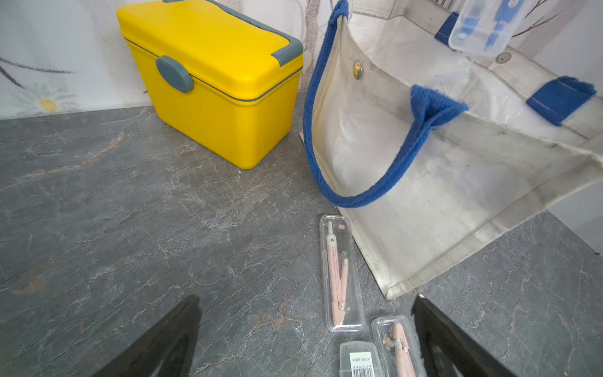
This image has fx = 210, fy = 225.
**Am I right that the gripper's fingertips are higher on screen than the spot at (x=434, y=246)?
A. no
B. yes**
A

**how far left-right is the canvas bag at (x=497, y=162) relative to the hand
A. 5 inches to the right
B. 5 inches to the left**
A

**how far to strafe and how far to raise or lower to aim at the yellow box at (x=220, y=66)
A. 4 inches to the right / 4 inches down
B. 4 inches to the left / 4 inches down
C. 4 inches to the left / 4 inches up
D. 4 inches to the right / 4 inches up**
C

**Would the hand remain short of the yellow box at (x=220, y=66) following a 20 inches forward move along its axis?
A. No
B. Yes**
A

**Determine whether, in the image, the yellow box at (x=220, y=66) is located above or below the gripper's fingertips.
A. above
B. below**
A

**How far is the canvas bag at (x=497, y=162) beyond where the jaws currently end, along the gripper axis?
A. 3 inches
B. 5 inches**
A

